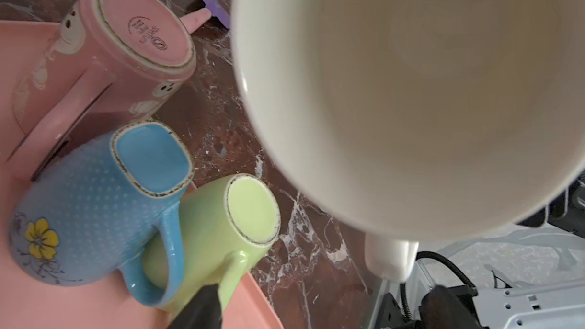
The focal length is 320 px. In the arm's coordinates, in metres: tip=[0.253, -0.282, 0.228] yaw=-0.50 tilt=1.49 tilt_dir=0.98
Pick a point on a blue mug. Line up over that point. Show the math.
Blue mug: at (95, 208)
Spot straight below the gripper: below the picture
Gap right in the picture ≈ -0.049 m
Gap up in the picture ≈ 0.081 m
Picture right, in the arm's axes = (cos(yaw), sin(yaw)) = (cos(-0.50), sin(-0.50)) = (0.878, -0.479)
Picture up, in the arm's axes = (-sin(yaw), cos(yaw)) = (0.479, 0.878)
Move = gap right * picture right + gap up * picture up = -0.049 * (0.878, -0.479) + 0.081 * (0.479, 0.878) = (-0.004, 0.095) m
New position = tip + move = (0.253, -0.282) + (-0.004, 0.095) = (0.249, -0.187) m
Distance to move = sqrt((-0.004)^2 + 0.095^2) = 0.095 m
Already lined up (within 0.02 m)? 0.095 >= 0.02, so no
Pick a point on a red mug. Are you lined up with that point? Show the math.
Red mug: at (117, 60)
Spot straight below the gripper: below the picture
Gap right in the picture ≈ -0.095 m
Gap up in the picture ≈ 0.150 m
Picture right, in the arm's axes = (cos(yaw), sin(yaw)) = (cos(-0.50), sin(-0.50)) = (0.878, -0.479)
Picture up, in the arm's axes = (-sin(yaw), cos(yaw)) = (0.479, 0.878)
Move = gap right * picture right + gap up * picture up = -0.095 * (0.878, -0.479) + 0.150 * (0.479, 0.878) = (-0.012, 0.177) m
New position = tip + move = (0.253, -0.282) + (-0.012, 0.177) = (0.241, -0.105) m
Distance to move = sqrt((-0.012)^2 + 0.177^2) = 0.177 m
Lined up (within 0.02 m)? 0.177 >= 0.02, so no
